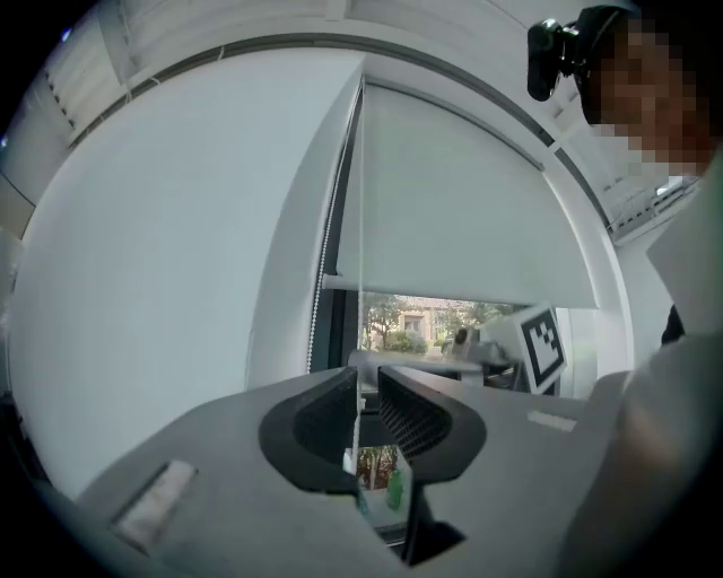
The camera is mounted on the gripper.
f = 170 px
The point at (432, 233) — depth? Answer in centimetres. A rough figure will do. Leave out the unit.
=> 31
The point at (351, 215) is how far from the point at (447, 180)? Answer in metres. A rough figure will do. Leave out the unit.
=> 0.27
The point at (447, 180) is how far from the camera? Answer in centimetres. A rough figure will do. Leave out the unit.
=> 36
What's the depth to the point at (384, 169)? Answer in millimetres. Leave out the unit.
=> 345
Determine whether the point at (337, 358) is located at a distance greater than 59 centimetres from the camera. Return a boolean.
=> false
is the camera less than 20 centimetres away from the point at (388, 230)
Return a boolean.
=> false
